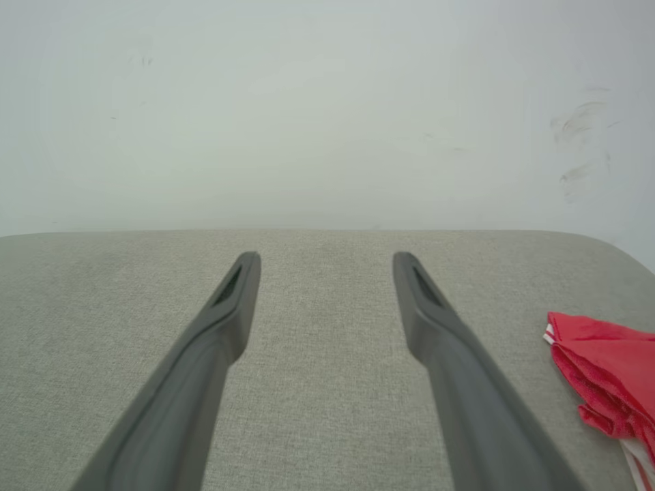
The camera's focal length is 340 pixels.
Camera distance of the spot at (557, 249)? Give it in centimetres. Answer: Looks like 43.7 centimetres.
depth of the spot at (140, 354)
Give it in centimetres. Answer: It's roughly 30.6 centimetres from the lens.
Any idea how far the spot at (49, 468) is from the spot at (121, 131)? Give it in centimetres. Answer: Around 62.2 centimetres.
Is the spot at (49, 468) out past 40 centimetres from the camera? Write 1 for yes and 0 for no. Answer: 0
